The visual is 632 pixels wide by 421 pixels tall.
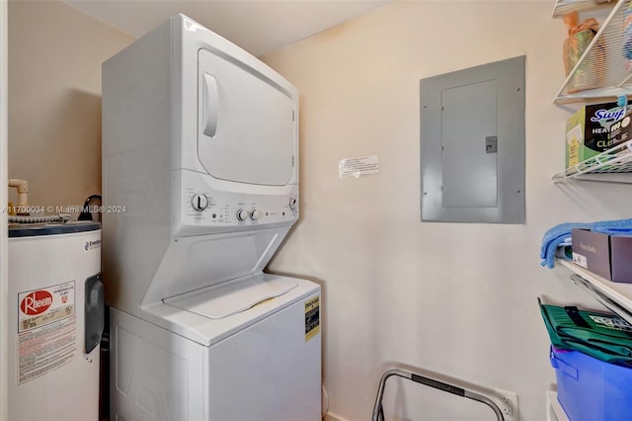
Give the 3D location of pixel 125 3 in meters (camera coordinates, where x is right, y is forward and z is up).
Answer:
(-1.06, 1.47, 1.15)

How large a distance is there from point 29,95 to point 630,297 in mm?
2401

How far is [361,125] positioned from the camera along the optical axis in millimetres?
1640

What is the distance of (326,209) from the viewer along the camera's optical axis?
1777mm

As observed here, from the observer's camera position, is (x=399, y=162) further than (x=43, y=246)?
Yes

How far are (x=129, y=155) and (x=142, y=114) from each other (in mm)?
200

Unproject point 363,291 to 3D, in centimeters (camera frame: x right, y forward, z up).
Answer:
(30, 165, -50)

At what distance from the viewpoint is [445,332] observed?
1.42m

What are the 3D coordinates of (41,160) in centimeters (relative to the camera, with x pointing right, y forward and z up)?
(-144, 139, 26)

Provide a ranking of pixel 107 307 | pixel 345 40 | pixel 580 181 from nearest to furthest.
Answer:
pixel 580 181, pixel 107 307, pixel 345 40

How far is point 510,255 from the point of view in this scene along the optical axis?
127cm

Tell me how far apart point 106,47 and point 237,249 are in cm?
149

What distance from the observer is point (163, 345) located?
1086 millimetres

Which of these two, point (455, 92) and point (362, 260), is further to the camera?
point (362, 260)

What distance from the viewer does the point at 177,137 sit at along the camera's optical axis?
39.7 inches

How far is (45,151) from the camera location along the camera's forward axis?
1.41m

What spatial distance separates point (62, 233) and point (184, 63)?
0.79 metres

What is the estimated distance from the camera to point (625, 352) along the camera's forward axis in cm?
79

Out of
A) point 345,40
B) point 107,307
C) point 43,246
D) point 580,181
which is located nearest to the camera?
point 43,246

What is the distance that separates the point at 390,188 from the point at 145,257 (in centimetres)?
129

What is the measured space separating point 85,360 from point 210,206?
2.74ft

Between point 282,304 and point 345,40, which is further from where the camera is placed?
point 345,40

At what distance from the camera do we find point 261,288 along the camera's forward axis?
153 centimetres
